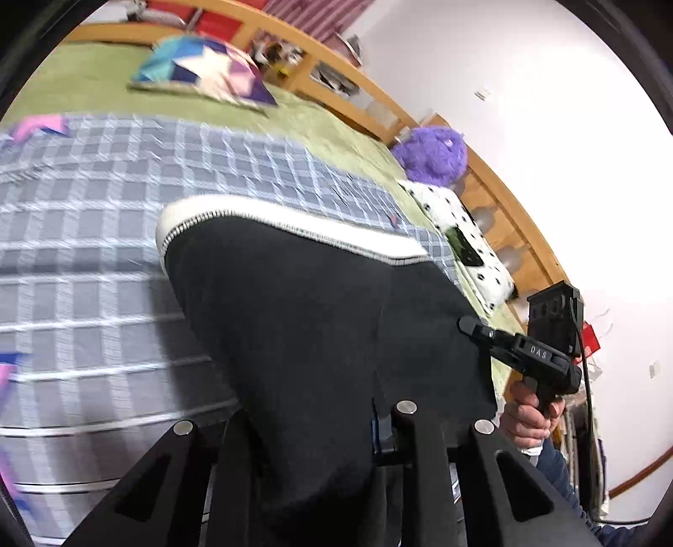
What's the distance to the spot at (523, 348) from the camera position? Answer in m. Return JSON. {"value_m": 0.199}
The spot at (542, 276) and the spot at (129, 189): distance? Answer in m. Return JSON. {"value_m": 1.436}
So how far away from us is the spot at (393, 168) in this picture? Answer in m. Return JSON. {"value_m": 1.093}
